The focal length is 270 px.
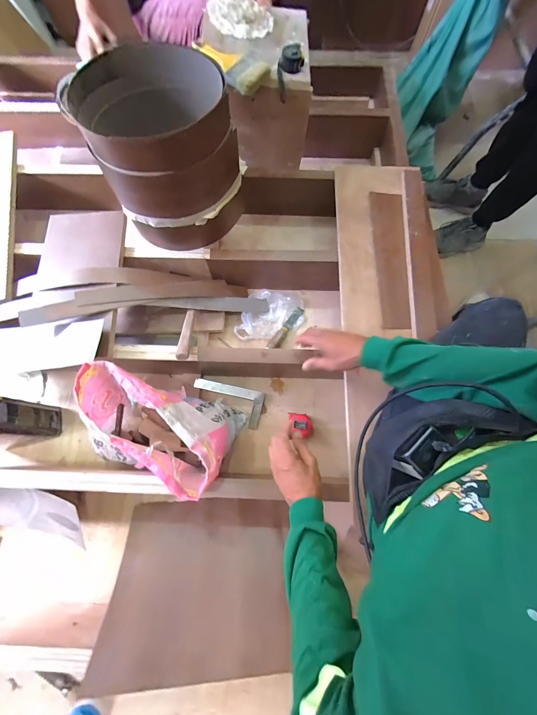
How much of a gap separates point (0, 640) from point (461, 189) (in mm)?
1815

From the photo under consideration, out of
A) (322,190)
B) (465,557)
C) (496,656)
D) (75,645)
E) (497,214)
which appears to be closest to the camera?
(496,656)

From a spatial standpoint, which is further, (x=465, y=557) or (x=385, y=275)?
(x=385, y=275)

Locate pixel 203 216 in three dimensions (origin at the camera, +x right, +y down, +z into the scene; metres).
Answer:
(-0.156, -0.340, 0.660)

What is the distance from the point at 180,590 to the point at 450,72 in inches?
69.40

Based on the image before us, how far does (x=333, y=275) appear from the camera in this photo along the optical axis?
803 mm

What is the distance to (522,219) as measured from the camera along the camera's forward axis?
128.9cm

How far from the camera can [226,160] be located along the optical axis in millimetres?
659

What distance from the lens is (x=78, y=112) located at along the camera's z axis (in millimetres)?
590

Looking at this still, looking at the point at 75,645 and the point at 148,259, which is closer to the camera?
the point at 75,645

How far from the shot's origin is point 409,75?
1.094 metres

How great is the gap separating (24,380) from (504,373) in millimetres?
1070

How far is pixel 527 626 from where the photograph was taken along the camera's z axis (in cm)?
11.9

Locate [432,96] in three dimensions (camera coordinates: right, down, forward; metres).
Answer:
(0.629, -0.999, 1.057)

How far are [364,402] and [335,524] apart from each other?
1.092 feet

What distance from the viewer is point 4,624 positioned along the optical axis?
0.557m

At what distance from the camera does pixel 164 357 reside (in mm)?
670

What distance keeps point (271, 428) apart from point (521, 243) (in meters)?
1.271

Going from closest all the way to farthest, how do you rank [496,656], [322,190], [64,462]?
[496,656] < [64,462] < [322,190]

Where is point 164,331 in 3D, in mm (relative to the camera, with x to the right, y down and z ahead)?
(-316, -79, 832)

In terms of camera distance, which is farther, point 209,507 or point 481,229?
point 481,229

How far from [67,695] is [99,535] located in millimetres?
280

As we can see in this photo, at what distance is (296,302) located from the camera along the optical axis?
0.855m
